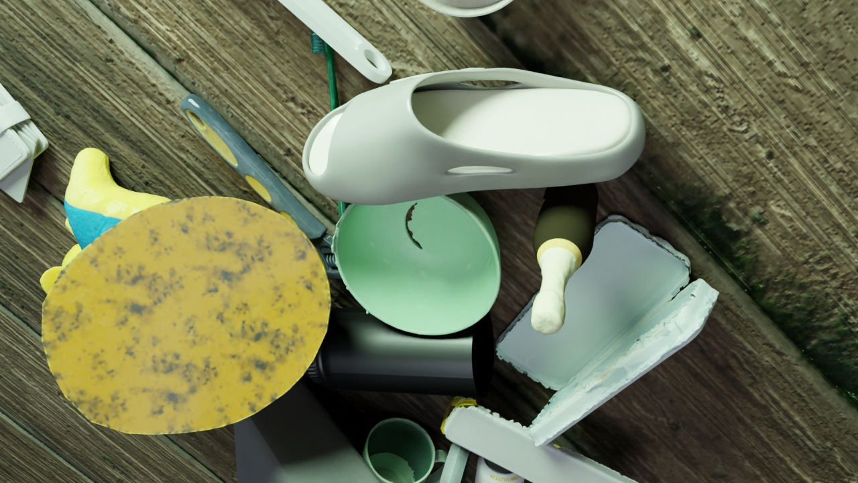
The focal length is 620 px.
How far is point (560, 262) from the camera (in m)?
0.43
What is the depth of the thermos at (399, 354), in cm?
62.5
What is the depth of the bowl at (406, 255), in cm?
55.4
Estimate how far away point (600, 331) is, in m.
0.51
